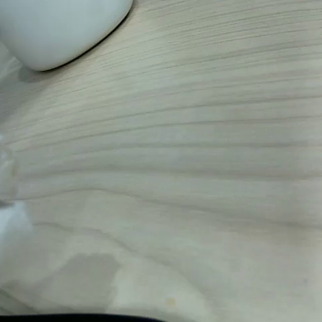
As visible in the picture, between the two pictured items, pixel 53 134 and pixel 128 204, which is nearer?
pixel 128 204

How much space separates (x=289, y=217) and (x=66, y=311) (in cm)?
6.5

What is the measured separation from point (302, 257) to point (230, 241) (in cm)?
1.8

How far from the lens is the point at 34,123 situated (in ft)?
0.591

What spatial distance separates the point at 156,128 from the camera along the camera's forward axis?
0.129 m

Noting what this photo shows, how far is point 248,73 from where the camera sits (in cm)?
12.5

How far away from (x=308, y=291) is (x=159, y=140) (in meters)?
0.068

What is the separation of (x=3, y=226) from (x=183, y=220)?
0.079 meters

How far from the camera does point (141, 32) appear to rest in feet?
0.605

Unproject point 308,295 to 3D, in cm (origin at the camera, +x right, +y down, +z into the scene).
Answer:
(2.9, 2.7, 7.2)

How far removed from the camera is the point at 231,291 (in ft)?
0.267

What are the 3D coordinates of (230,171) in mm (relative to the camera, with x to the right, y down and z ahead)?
(18, 3, 103)

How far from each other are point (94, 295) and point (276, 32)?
0.106 metres

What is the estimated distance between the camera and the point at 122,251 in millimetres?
104

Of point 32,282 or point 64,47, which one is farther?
point 64,47

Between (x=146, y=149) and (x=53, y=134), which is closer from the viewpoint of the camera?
(x=146, y=149)

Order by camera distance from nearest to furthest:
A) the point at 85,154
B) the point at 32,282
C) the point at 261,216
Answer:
the point at 261,216, the point at 32,282, the point at 85,154

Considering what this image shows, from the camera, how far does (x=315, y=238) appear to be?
7.9 cm

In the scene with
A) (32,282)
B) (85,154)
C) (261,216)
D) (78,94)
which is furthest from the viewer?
(78,94)

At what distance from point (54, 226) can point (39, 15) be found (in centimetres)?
10.8

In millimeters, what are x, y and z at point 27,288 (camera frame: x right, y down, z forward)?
(-43, 40, 113)

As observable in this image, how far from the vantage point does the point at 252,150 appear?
103mm

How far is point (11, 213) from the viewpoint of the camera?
143mm
